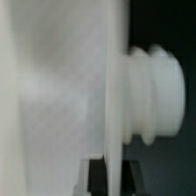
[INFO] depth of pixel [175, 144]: 4.1 inches.
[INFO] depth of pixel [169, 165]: 4.2 inches.
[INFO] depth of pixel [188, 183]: 4.3 inches.
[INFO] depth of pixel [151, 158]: 4.2 inches.
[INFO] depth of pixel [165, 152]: 4.2 inches.
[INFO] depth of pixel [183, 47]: 3.6 inches.
